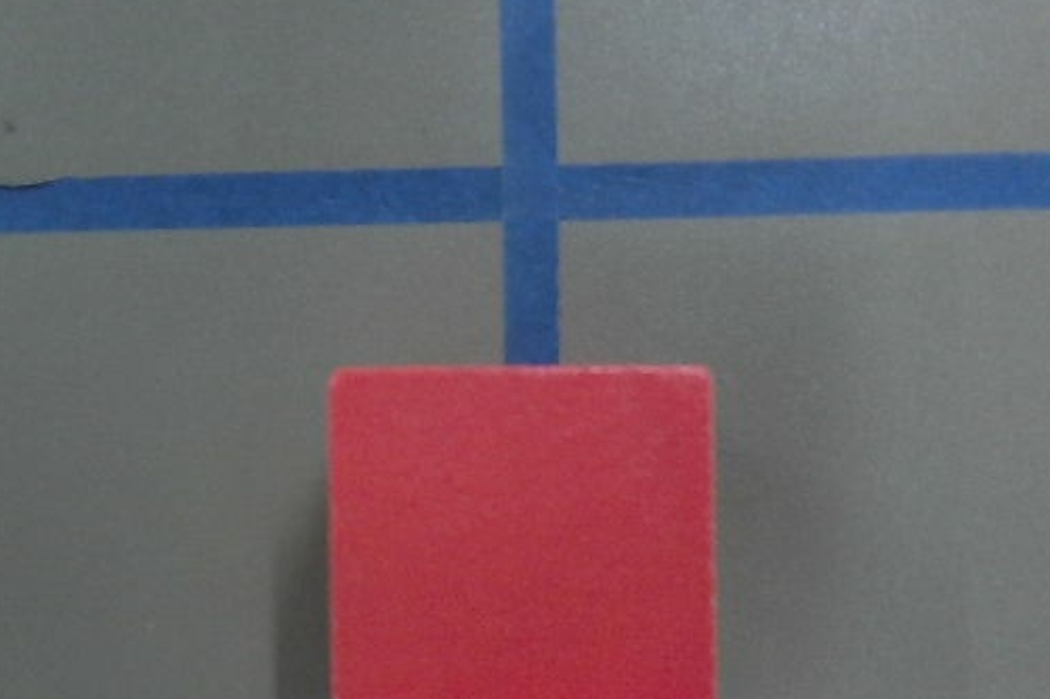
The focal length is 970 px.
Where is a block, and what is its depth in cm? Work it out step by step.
Position in the image: (521, 523)
Opposite edges: (332, 552), (712, 552)
Apparent size = 712 − 332 = 380 px
Actual size ≈ 5.1 cm
Distance = focal length × actual size / apparent size = 970 × 5.1 / 380 = 13.0 cm
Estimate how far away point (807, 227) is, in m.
0.17
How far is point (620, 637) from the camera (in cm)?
13.0
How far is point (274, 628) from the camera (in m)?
0.18
